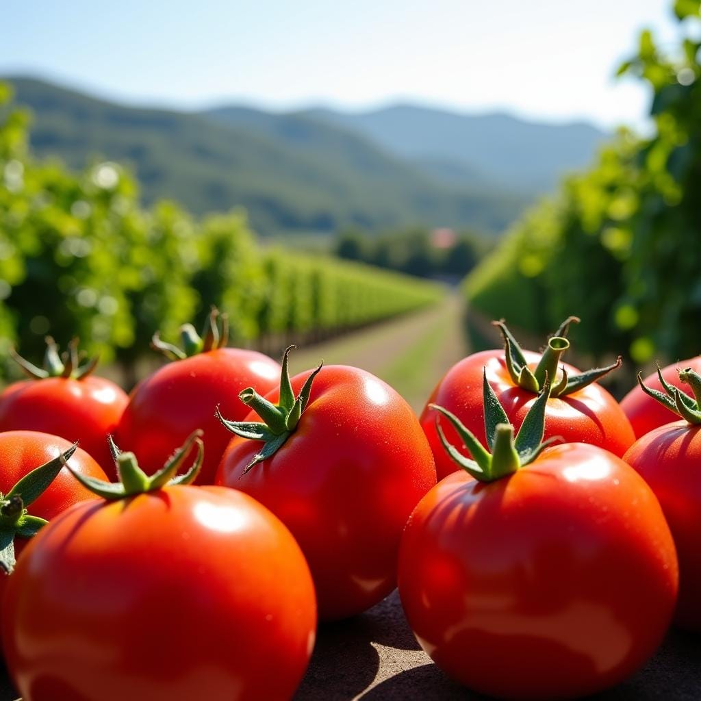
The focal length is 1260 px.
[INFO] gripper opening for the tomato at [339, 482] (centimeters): 7
